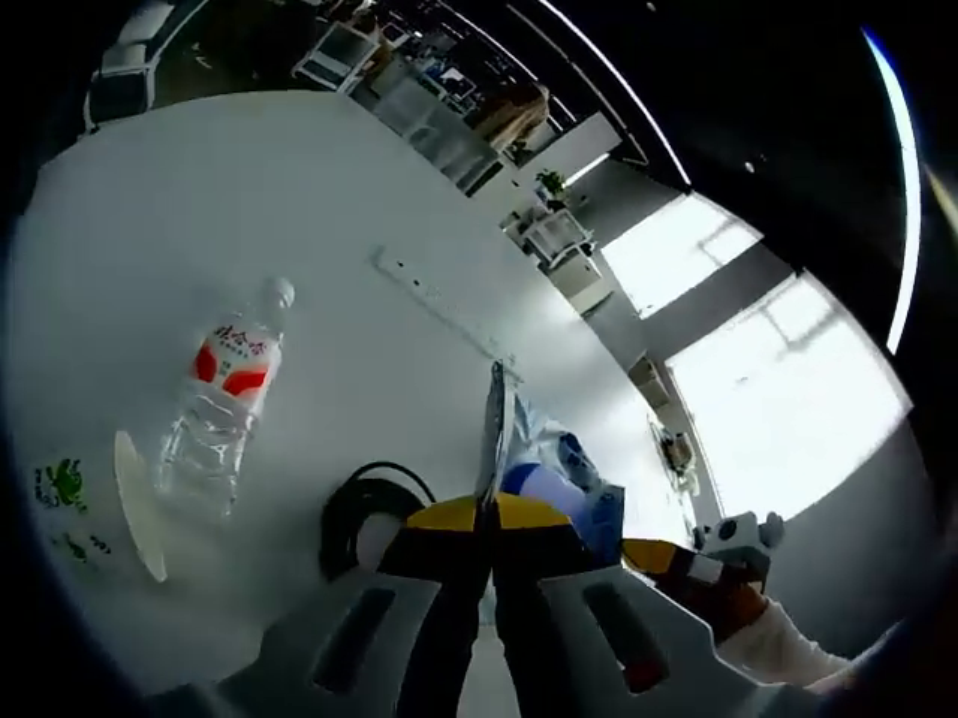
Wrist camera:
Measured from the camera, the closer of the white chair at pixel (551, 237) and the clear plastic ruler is the clear plastic ruler.
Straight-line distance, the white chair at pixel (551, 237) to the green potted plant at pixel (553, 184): 76.6cm.
